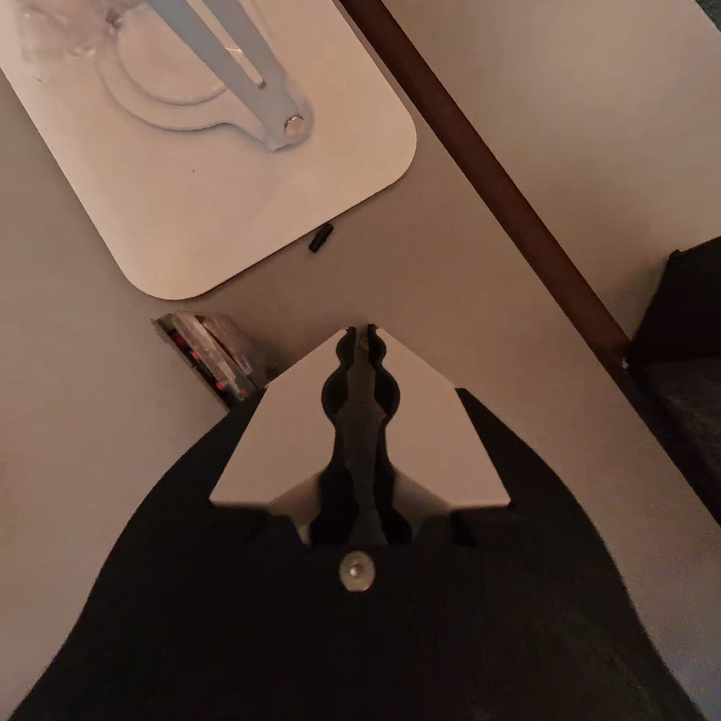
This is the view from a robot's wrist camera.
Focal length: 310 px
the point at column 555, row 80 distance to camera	171 mm
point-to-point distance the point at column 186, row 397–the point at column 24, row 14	216 mm
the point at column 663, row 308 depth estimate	151 mm
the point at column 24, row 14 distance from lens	156 mm
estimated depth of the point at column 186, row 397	150 mm
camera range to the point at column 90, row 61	158 mm
